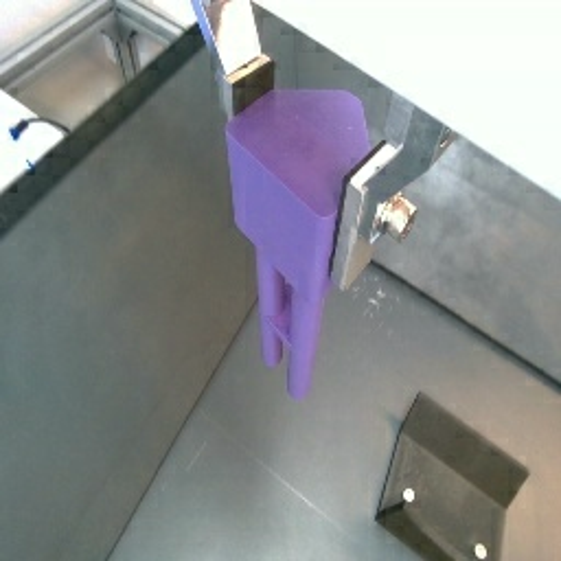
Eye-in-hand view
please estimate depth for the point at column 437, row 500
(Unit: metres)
Roughly 0.356 metres.
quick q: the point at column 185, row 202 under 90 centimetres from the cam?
Yes.
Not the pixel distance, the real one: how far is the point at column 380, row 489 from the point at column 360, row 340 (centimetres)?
13.1 centimetres or so.
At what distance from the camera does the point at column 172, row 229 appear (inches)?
Depth: 14.0 inches.
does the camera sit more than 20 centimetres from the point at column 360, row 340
Yes.
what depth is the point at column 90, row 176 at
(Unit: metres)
Approximately 0.301 metres.
